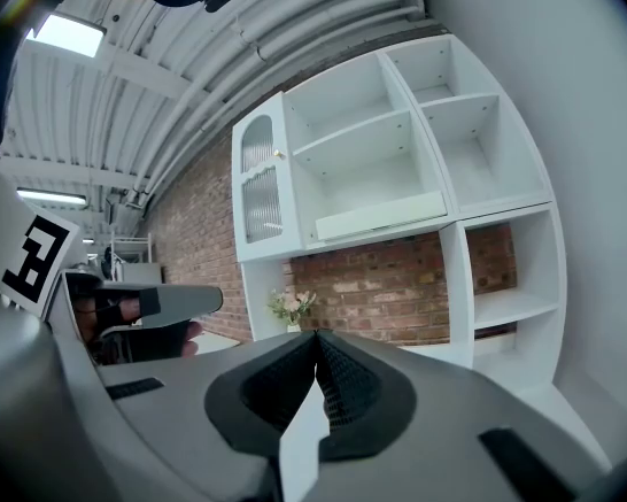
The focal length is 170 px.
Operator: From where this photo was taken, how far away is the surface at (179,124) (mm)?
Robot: About 1166 mm from the camera.
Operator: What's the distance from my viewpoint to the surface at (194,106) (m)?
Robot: Close to 1.092 m.
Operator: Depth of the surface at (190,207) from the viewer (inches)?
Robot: The depth is 61.9 in.
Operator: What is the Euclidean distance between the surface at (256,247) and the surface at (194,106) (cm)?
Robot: About 165.2 cm apart.
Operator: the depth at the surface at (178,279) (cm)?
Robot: 173.4 cm or so.
